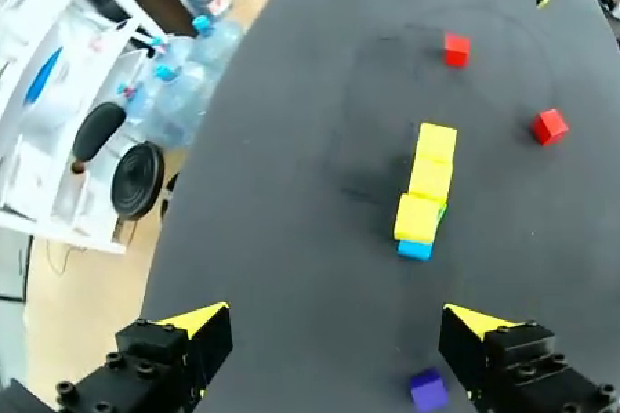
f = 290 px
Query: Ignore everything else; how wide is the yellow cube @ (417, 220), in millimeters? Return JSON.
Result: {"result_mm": 31}
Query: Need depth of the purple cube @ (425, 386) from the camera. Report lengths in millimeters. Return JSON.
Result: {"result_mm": 222}
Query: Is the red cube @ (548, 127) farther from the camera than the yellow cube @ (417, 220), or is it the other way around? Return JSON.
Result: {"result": "red cube"}
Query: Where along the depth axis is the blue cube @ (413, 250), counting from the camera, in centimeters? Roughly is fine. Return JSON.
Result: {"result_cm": 26}
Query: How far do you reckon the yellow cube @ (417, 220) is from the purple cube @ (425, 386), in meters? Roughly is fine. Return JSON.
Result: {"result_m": 0.16}
